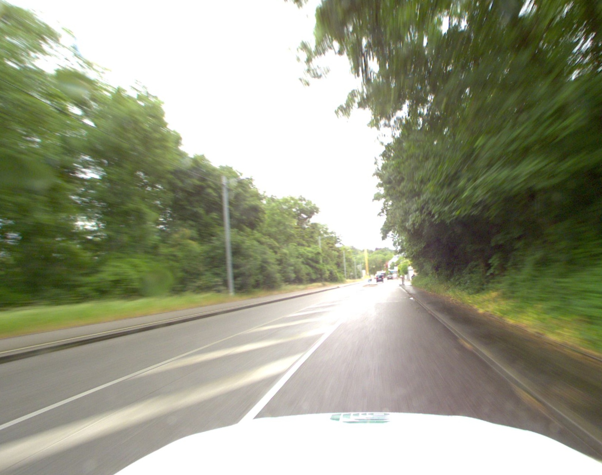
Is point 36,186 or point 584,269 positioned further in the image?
point 36,186

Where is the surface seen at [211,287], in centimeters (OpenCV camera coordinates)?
(-608, 357, 2680)

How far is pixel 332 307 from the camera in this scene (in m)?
17.7

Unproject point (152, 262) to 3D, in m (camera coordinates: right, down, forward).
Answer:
(-8.90, 1.64, 24.04)

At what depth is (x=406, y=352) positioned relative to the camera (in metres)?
6.83

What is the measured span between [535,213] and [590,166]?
3.84 metres

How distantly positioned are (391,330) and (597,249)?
519 centimetres

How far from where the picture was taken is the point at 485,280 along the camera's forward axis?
16734mm

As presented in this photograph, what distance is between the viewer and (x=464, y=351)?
6.75 metres

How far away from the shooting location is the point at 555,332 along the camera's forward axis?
6.33 m

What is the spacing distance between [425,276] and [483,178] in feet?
103

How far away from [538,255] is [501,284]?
3.23 meters

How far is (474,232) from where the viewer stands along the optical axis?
55.8ft

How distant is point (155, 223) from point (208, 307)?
11635 millimetres

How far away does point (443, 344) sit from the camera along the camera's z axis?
7.49 metres

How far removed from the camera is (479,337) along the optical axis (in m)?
7.35

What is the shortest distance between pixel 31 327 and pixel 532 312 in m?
14.3

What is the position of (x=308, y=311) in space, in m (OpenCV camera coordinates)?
(0.40, 3.33, 16.54)

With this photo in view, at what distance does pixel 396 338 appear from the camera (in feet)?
27.5

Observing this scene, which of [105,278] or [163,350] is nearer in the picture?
[163,350]

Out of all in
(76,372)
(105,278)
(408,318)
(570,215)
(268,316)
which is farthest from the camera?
(105,278)

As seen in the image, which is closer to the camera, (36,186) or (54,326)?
(54,326)

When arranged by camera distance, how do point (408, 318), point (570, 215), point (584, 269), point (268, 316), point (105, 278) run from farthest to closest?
1. point (105, 278)
2. point (268, 316)
3. point (408, 318)
4. point (570, 215)
5. point (584, 269)
